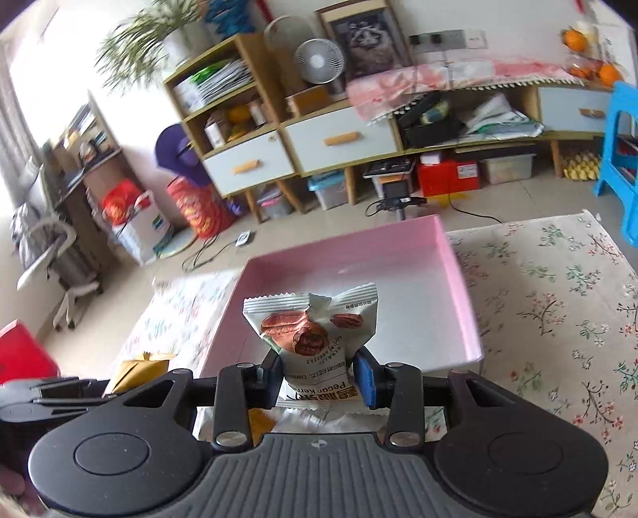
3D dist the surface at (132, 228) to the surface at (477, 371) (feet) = 5.7
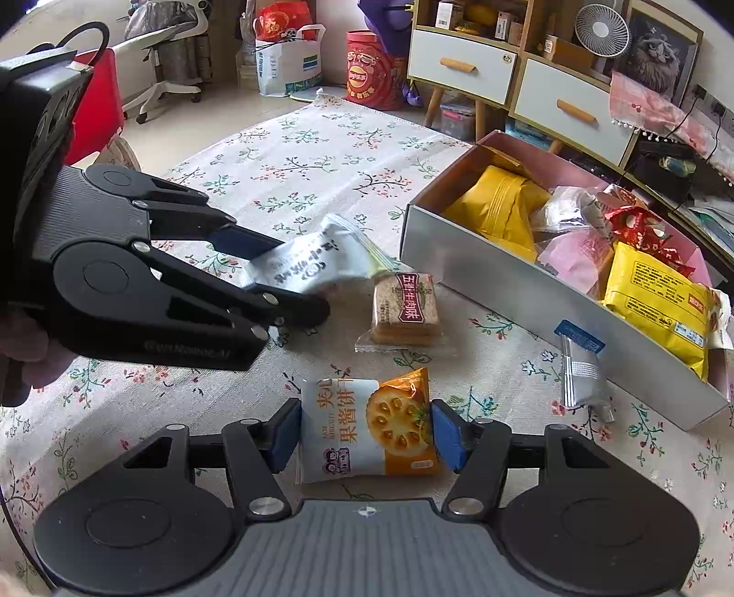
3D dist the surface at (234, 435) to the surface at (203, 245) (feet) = 0.7
